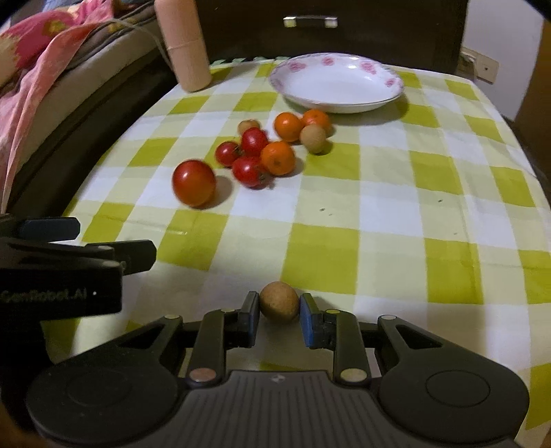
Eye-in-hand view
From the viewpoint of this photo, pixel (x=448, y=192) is 8 in away.
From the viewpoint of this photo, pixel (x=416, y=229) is 8 in away.
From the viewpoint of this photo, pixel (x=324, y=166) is 10 in away.
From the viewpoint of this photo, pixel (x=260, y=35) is 15 in away.
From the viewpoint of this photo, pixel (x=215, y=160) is 10 in away.
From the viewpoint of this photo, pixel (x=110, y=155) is 12 in away.
